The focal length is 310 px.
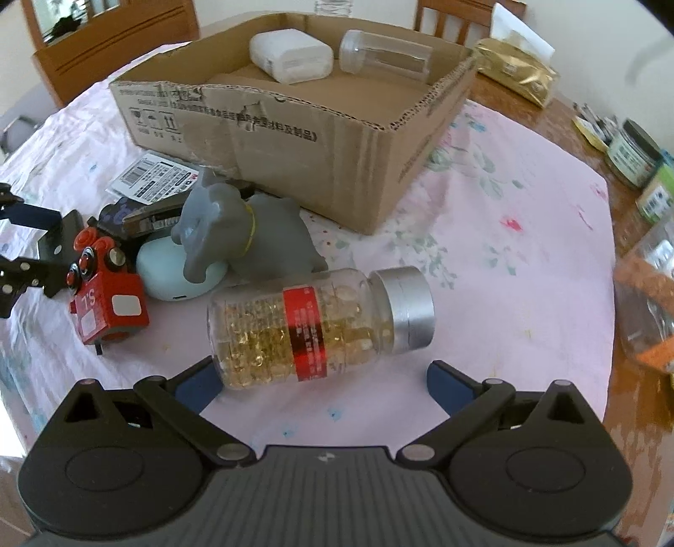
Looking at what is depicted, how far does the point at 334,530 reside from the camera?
0.036 m

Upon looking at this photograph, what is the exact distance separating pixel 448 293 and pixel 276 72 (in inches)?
10.14

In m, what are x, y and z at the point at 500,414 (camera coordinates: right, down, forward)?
(0.048, 0.035, 0.072)

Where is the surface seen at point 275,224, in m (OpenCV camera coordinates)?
(-0.025, -0.031, 0.148)

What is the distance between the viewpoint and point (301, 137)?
0.141 metres

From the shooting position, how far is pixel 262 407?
0.458 feet

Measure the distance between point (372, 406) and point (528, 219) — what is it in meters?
0.186

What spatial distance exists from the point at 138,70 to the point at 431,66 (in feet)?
0.970

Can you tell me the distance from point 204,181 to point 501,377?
0.178 metres

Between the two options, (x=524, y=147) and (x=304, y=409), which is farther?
(x=524, y=147)

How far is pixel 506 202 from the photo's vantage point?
0.210 m

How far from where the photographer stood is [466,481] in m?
0.044

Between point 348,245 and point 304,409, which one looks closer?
point 304,409

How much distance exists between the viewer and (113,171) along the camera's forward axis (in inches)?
8.86

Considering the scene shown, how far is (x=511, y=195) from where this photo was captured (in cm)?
21.5

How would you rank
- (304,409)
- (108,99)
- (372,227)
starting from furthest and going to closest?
(108,99) > (372,227) > (304,409)

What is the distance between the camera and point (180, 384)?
0.095m
